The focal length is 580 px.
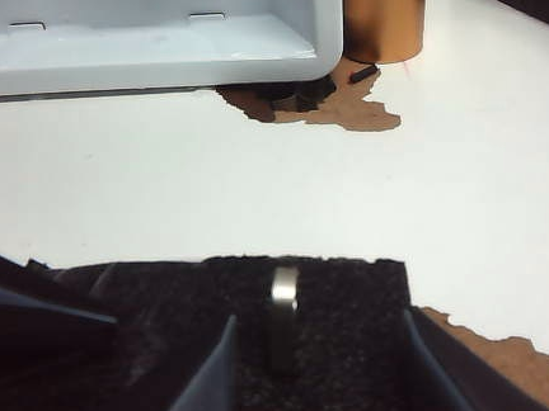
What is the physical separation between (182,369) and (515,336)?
0.110 meters

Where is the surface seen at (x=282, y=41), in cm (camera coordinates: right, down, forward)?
(0.4, -8.1, 28.1)

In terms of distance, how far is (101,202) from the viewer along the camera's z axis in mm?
228

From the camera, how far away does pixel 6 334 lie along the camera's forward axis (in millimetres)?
110

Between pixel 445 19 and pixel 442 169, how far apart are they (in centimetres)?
14.7

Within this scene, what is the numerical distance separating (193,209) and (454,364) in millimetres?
150

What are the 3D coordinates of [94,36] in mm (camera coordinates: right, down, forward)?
(-95, -90, 308)

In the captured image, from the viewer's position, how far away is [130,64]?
28.0 centimetres

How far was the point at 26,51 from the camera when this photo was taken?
0.979 ft

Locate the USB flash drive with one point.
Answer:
(281, 306)

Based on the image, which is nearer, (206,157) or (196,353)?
(196,353)

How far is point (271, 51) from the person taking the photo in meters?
0.275

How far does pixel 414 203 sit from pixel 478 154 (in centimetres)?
4.0

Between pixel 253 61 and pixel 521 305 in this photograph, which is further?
pixel 253 61

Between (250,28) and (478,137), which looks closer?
(478,137)

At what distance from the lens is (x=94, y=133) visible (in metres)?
0.263

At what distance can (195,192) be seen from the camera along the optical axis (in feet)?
0.744

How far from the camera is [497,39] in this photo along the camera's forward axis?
11.79 inches
